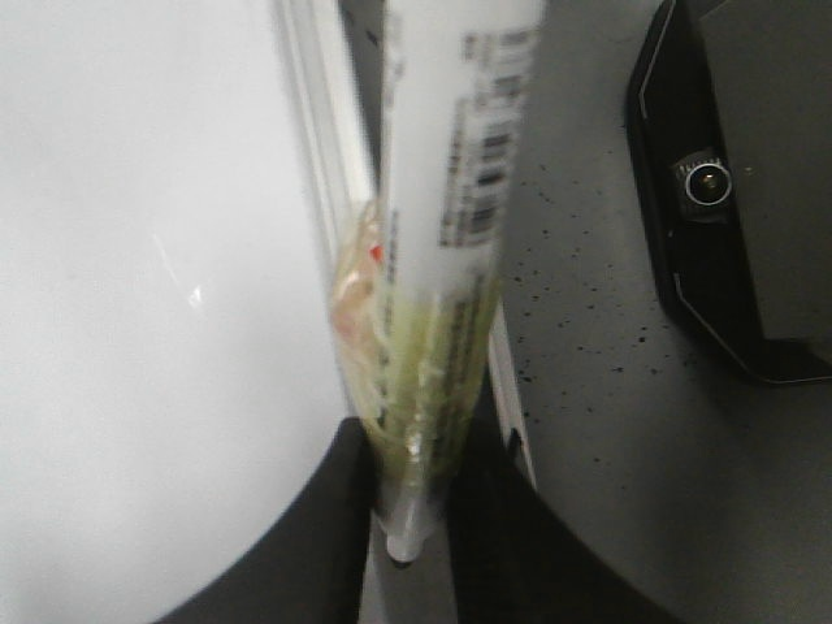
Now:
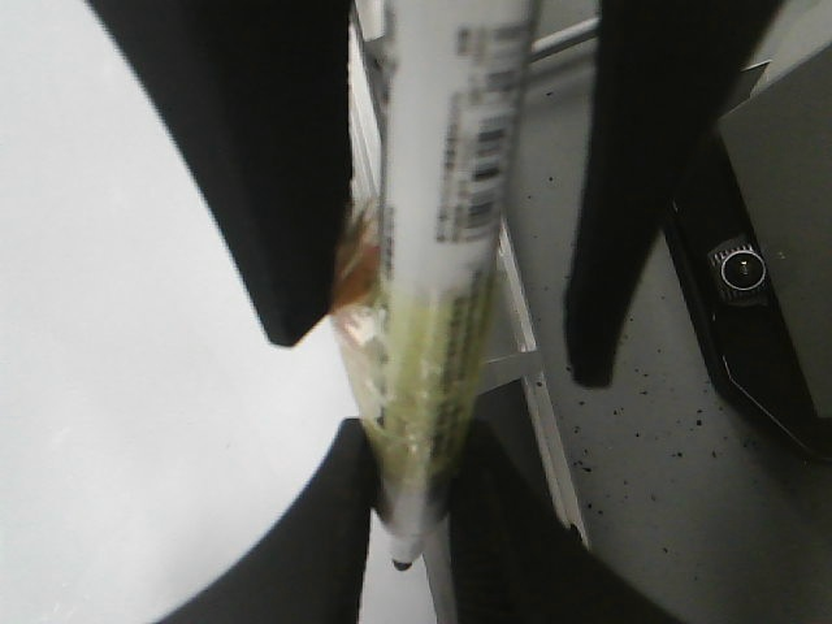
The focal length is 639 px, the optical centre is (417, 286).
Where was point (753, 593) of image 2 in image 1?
[676, 503]
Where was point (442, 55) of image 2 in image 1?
moved
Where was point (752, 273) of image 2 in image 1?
[716, 188]
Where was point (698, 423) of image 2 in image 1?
[641, 339]
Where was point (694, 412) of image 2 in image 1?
[639, 329]
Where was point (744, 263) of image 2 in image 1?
[709, 176]
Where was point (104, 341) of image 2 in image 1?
out of view
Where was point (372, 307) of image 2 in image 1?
moved
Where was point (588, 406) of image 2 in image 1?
[534, 318]
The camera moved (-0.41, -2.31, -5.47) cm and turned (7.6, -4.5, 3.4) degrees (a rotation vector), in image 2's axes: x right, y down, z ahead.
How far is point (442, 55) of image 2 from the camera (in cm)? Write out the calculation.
Same point in image 1: it moved, so can't triangulate
Depth by eye ≈ 7.2 cm
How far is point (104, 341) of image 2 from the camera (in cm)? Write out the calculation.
Same point in image 1: out of view, so can't triangulate
Depth by eye ≈ 20.7 cm
